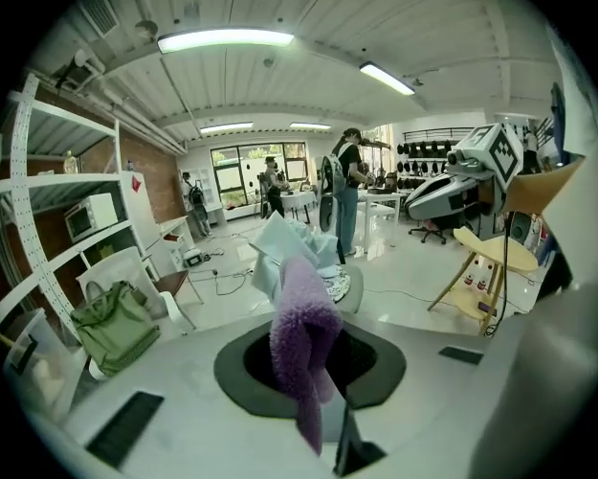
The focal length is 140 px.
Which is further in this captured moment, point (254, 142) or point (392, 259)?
point (254, 142)

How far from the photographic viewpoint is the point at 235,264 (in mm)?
2040

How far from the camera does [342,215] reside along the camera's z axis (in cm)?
173.5

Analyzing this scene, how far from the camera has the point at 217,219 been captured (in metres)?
4.462

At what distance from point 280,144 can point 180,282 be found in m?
5.277

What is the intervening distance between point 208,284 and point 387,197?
255.8 cm

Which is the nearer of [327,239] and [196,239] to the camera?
[327,239]

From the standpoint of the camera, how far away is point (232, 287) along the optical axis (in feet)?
5.114

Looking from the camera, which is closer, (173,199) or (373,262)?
(373,262)

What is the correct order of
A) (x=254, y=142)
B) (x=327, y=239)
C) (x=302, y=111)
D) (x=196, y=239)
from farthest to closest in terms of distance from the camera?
(x=254, y=142), (x=196, y=239), (x=302, y=111), (x=327, y=239)

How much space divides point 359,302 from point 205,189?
16.482 ft

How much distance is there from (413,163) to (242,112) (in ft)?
12.937

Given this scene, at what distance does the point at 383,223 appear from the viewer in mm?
2845

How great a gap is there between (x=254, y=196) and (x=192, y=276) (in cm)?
391.8

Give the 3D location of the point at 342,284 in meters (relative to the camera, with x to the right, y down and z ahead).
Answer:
(0.246, 0.257, 0.790)

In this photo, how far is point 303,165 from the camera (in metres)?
5.160

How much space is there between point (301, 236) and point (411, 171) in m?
3.464

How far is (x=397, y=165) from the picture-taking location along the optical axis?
2.869 meters

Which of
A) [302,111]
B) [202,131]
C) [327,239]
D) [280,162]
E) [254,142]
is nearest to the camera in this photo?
[327,239]

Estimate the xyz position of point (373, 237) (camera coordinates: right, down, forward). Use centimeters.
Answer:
(129.5, -4.1, 233.5)

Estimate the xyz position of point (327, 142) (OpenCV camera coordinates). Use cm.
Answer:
(111.3, -384.2, 499.7)

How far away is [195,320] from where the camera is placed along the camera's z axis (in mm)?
1124

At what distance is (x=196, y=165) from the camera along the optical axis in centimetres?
370.9
